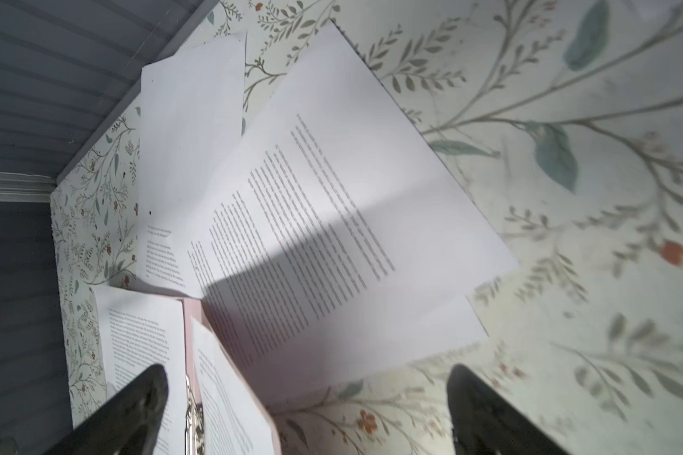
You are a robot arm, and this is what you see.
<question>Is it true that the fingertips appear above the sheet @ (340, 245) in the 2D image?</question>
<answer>no</answer>
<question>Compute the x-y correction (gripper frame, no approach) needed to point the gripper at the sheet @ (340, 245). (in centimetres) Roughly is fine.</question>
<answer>right 3cm, down 3cm</answer>
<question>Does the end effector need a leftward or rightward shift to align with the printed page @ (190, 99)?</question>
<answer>left</answer>
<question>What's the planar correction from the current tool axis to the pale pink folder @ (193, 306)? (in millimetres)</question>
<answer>left 132mm, down 145mm</answer>
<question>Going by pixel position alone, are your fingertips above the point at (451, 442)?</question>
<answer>yes</answer>
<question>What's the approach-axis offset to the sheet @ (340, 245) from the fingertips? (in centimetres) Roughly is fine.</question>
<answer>13cm</answer>
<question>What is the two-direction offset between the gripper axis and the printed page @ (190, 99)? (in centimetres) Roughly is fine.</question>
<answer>left 13cm, up 6cm</answer>
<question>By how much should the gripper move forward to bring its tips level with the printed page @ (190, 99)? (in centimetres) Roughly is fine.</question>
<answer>29cm</answer>
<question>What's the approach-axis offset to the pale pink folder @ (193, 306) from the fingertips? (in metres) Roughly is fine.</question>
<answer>0.19m</answer>
